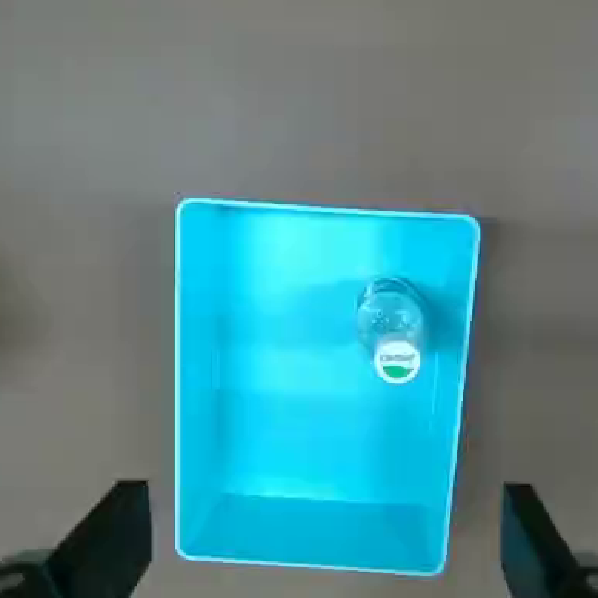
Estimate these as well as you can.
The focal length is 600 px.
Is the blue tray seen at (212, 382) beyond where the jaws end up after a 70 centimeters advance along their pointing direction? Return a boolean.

False

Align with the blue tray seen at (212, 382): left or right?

left

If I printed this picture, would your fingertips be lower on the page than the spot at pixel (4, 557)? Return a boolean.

False

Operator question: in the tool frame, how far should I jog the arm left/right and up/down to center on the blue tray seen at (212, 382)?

Left: 14.3 centimeters, down: 8.4 centimeters

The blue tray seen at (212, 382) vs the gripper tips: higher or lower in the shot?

Higher

